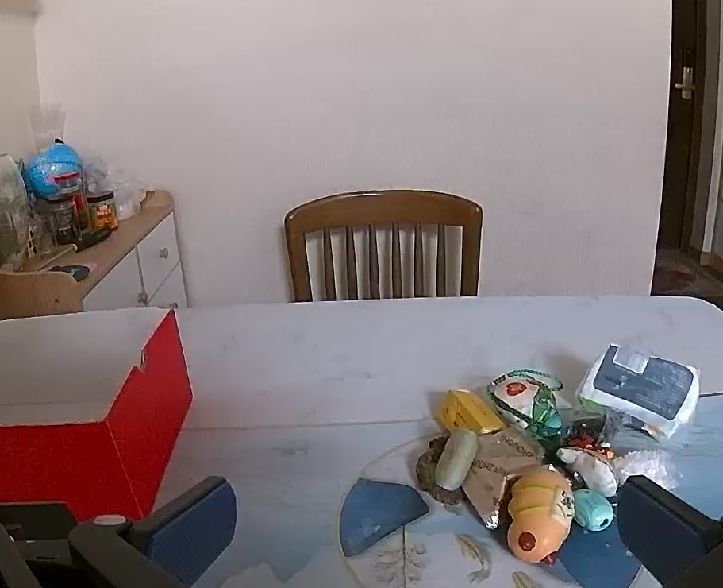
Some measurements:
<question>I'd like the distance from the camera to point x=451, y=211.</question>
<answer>132.6 cm</answer>
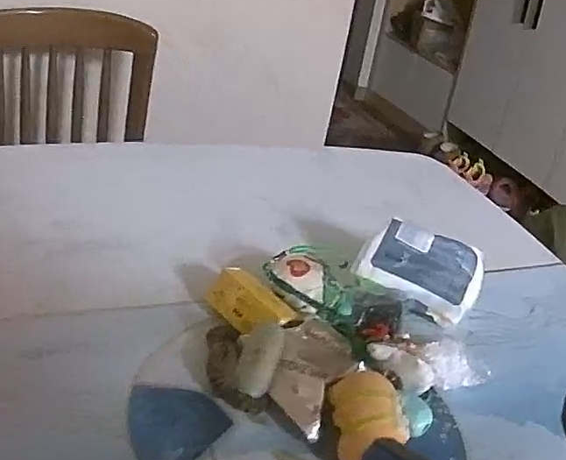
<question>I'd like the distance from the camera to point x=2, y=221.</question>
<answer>57.3 cm</answer>
